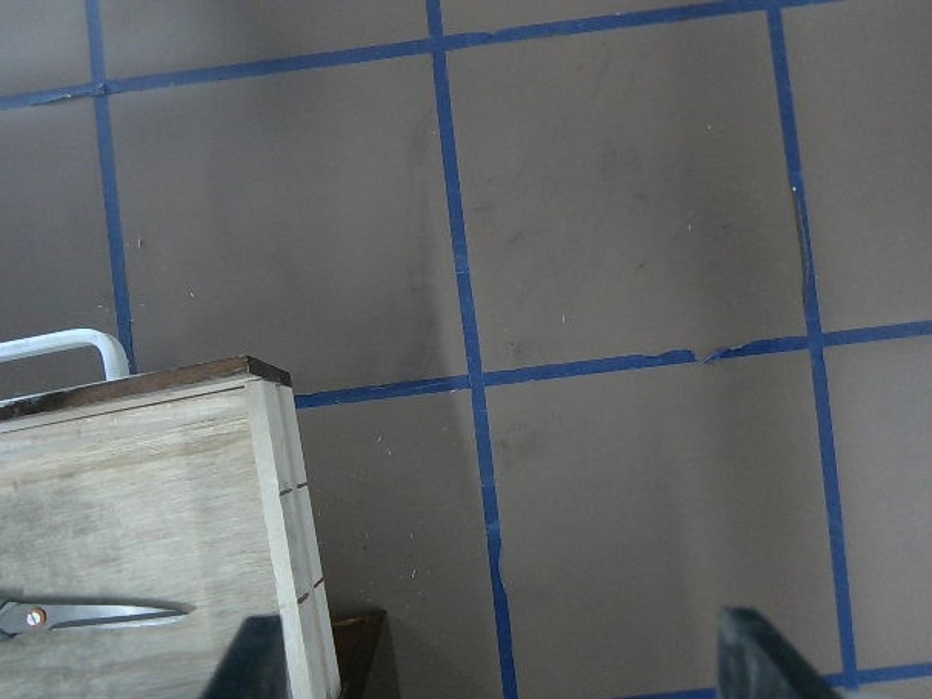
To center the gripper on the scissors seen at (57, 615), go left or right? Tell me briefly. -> I'm going with left.
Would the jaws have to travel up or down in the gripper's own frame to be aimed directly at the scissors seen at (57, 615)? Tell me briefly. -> Shift down.
